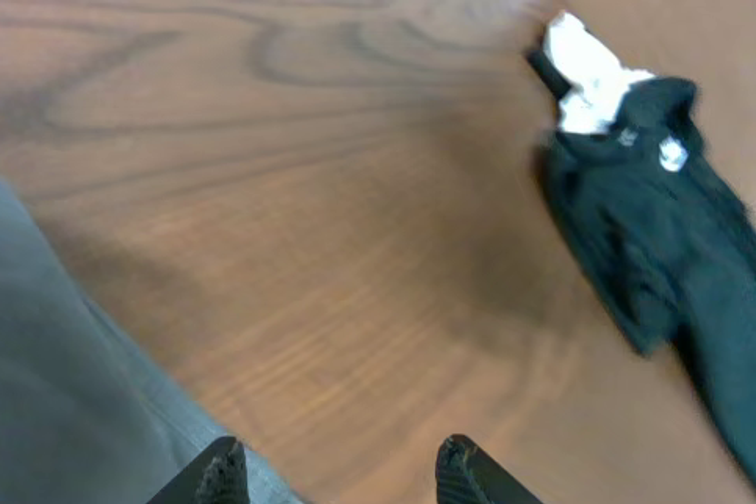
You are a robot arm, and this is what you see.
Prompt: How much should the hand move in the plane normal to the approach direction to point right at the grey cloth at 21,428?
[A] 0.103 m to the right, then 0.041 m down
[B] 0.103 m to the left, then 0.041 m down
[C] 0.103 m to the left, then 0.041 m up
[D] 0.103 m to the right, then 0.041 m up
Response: [B]

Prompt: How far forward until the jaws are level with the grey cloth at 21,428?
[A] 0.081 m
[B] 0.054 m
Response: [B]

